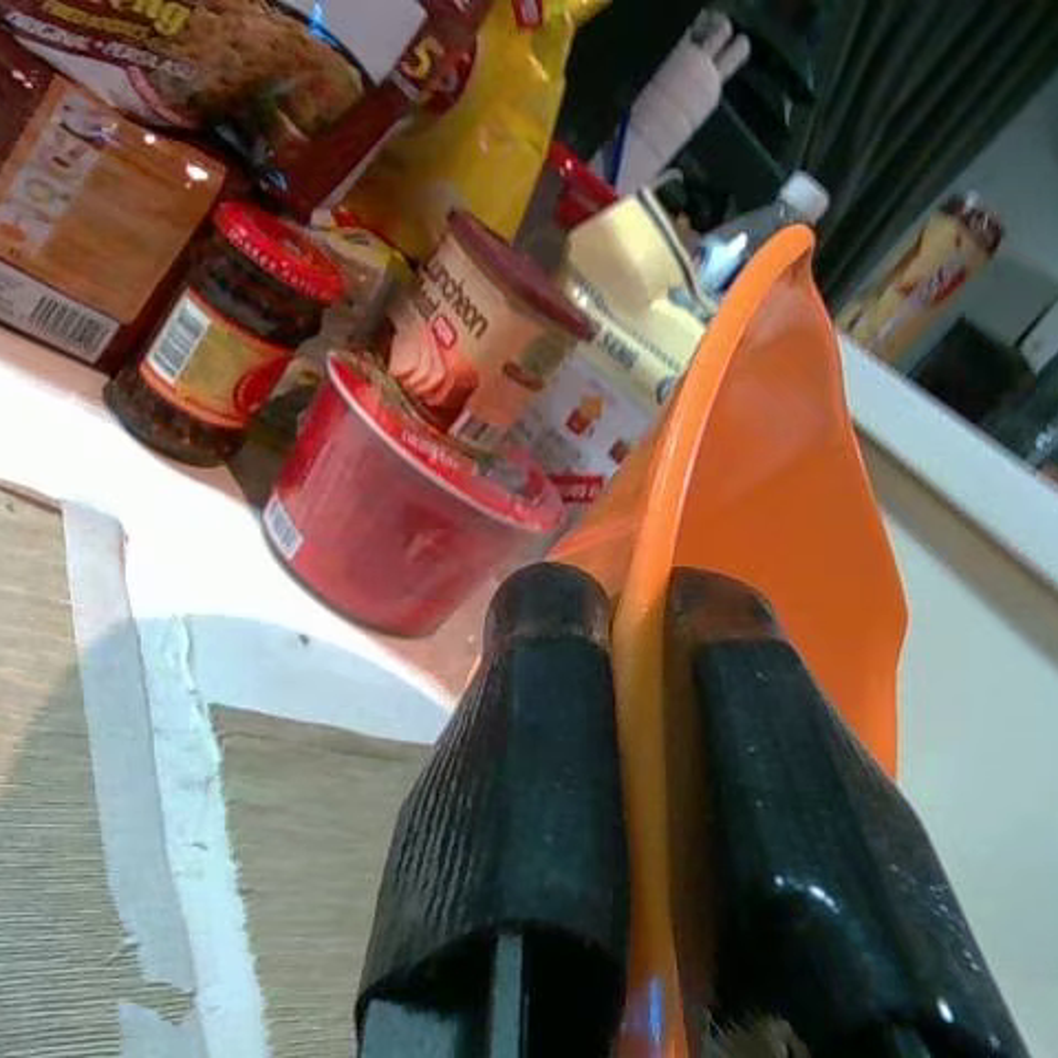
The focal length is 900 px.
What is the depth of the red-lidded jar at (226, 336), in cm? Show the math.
Real size ≈ 11.9 cm
Endpoints: (158, 448), (295, 227)
Size in pixels = √((295 − 158)² + (448 − 227)²) = 260 px
Distance = focal length × real size ÷ size in pixels = 900 × 11.9 ÷ 260 = 41.2 cm
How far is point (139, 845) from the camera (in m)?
0.239
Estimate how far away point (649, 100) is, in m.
0.645
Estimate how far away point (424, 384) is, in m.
0.401
